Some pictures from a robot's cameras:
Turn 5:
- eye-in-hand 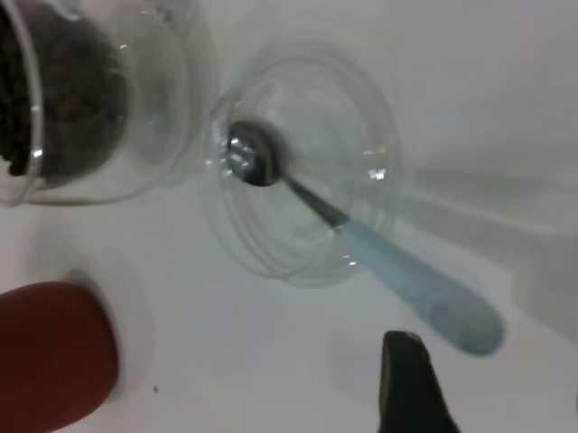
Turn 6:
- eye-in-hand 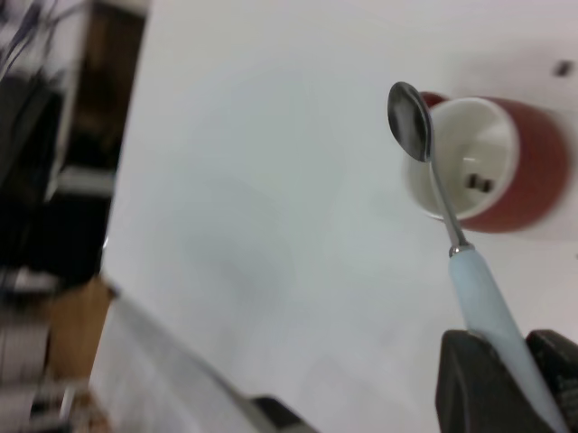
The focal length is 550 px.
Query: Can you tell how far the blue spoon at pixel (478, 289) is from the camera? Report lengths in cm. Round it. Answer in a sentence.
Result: The camera is separated from the blue spoon at pixel (478, 289) by 13 cm.
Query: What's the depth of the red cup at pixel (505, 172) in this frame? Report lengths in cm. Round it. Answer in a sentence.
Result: The distance between the lens and the red cup at pixel (505, 172) is 32 cm.
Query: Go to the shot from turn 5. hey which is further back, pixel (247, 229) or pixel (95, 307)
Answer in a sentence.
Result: Ranking pixel (247, 229) and pixel (95, 307) by depth, the farther comes out as pixel (95, 307).
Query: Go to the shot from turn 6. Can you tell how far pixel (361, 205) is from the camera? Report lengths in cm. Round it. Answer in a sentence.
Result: The z-distance from the camera to pixel (361, 205) is 51 cm.
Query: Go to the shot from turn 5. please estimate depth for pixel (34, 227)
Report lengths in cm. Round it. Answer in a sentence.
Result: The distance between the lens and pixel (34, 227) is 41 cm.
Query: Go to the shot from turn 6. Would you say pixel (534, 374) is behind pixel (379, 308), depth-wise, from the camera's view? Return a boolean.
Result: false
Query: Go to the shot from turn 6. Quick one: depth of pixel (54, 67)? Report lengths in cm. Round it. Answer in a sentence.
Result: Looking through the camera, pixel (54, 67) is about 131 cm away.
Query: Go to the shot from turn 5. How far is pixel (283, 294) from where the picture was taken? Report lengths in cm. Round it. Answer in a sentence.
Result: Pixel (283, 294) appears at a camera distance of 24 cm.
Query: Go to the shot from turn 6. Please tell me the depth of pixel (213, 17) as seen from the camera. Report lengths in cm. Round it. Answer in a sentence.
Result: Pixel (213, 17) appears at a camera distance of 70 cm.
